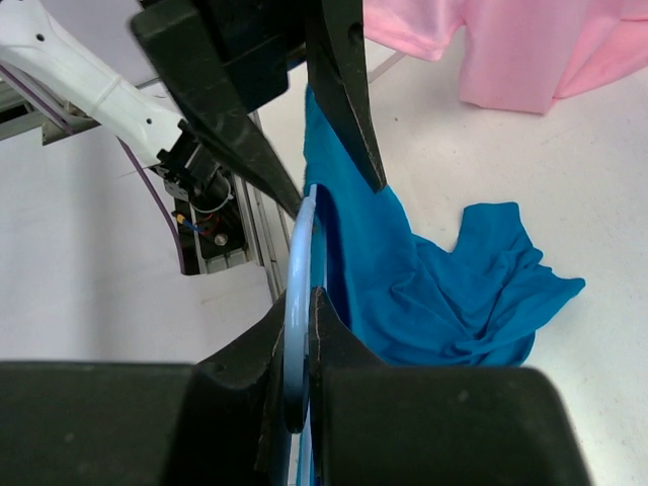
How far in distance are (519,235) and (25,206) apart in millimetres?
802

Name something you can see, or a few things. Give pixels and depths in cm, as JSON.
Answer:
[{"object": "bright blue cloth t-shirt", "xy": [446, 294], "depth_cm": 47.2}, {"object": "white table", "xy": [567, 172], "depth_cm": 52.8}]

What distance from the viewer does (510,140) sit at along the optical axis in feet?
1.846

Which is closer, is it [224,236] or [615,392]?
[615,392]

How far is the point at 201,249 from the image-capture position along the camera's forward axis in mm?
580

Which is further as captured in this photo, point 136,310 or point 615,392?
point 136,310

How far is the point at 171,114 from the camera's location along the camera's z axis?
1.531 ft

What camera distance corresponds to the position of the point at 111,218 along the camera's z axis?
64.6cm

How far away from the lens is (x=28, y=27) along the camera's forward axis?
372 millimetres

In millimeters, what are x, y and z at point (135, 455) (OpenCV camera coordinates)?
(-15, 16, 30)

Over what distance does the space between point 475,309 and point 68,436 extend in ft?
1.552

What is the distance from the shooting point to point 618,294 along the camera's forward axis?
45.8cm

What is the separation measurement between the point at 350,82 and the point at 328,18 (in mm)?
29

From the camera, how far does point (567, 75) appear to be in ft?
1.786

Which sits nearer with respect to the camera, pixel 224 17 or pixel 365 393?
pixel 365 393

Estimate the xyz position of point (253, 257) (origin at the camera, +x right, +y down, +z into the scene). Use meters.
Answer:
(-0.101, 0.012, 0.568)

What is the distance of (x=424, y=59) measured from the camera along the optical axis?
0.403 m

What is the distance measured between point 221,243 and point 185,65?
0.447 m
